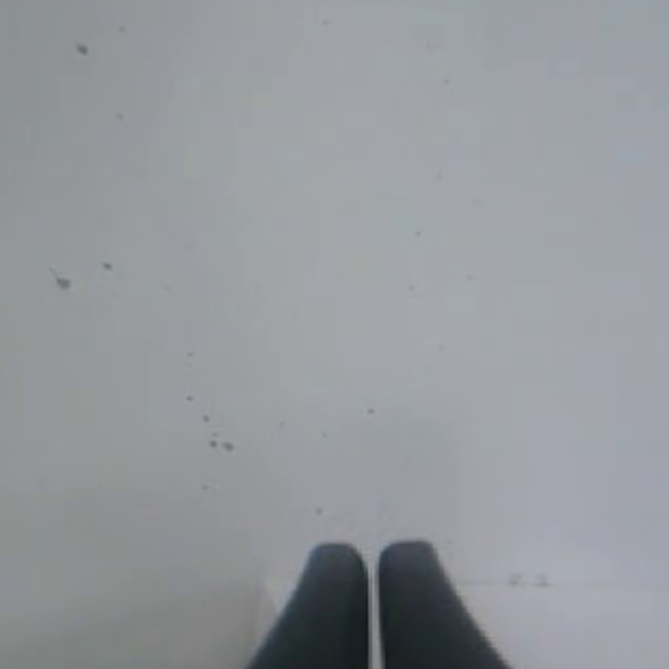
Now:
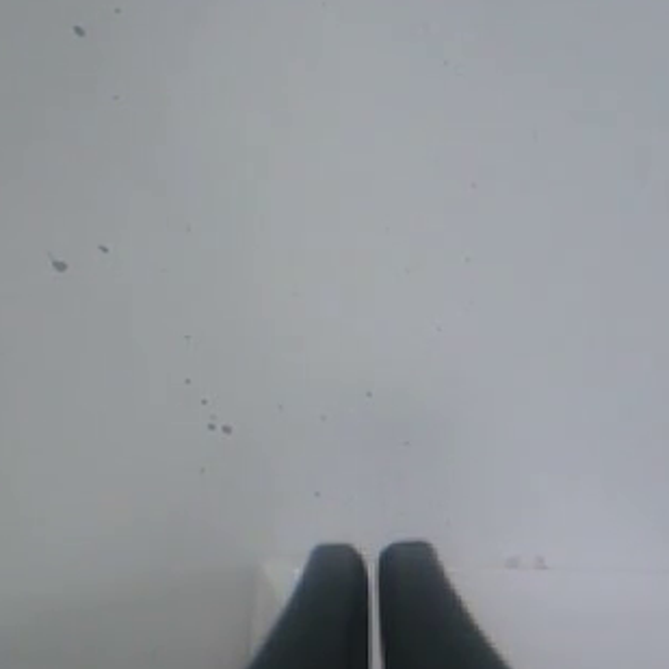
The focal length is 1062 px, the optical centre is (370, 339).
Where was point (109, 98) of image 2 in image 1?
[110, 115]
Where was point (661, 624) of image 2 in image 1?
[664, 642]
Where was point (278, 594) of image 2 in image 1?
[277, 602]
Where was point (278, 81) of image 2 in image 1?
[279, 98]
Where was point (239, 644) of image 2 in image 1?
[239, 661]
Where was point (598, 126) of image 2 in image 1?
[599, 143]
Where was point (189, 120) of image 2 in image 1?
[190, 137]
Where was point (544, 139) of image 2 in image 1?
[545, 156]
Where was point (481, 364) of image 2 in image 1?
[483, 381]
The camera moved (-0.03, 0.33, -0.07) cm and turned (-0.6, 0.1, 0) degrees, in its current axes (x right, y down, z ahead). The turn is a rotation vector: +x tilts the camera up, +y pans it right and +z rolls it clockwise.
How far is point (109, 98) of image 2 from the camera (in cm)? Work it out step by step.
Match in image 1: (110, 115)
Lens distortion: small
With the camera's turn undone = (110, 115) rotated by (0.6, -0.1, 0) degrees = (107, 103)
Disparity in y = 103 − 98 = 5 px, too small to triangulate
Depth ≈ 58.2 cm
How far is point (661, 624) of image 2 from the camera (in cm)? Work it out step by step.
Match in image 1: (664, 642)
Lens distortion: small
With the camera's turn undone = (664, 642) rotated by (0.6, -0.1, 0) degrees = (661, 630)
Disparity in y = 630 − 624 = 6 px, too small to triangulate
Depth ≈ 59.5 cm
